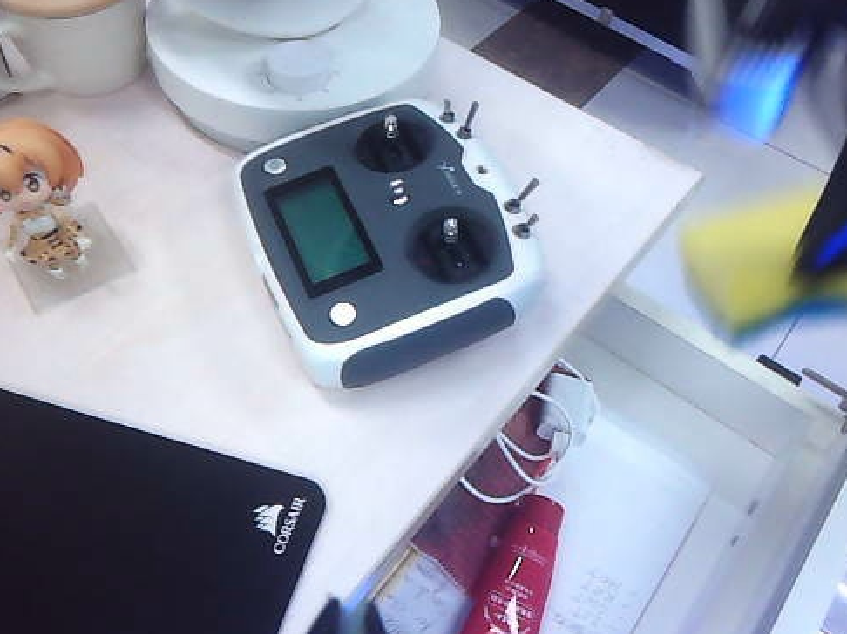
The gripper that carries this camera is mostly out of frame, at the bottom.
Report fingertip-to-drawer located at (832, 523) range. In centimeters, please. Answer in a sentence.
The gap between the jaw tips and the drawer is about 42.3 cm.

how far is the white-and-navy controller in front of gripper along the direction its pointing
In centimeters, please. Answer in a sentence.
The along-axis distance from the fingertips to the white-and-navy controller works out to 33.9 cm.

